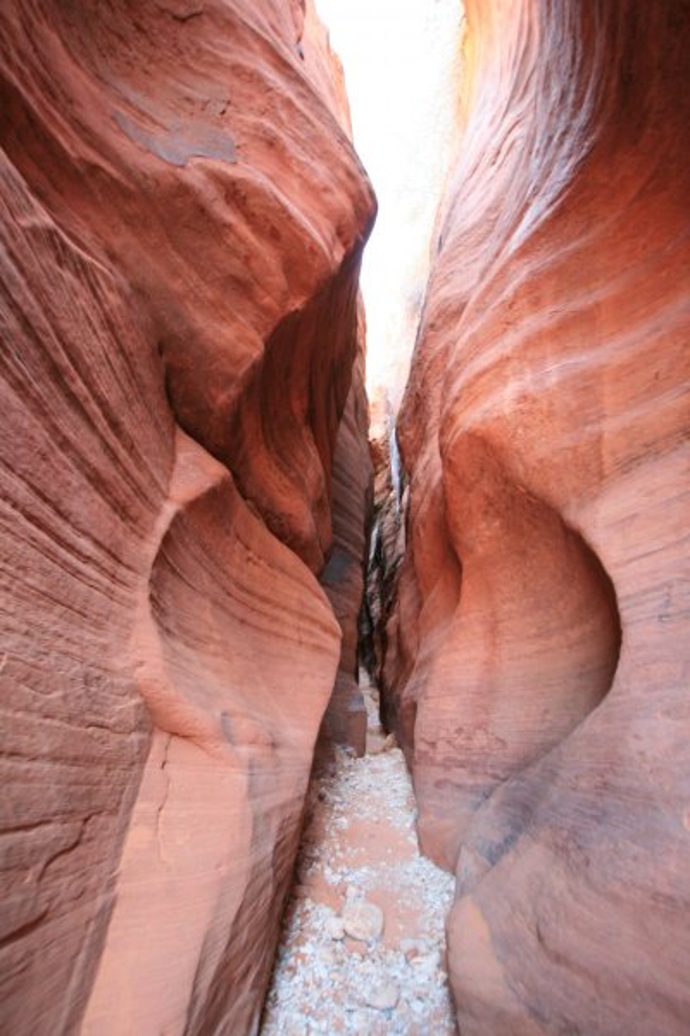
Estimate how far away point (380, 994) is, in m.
2.13
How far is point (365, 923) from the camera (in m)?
2.56
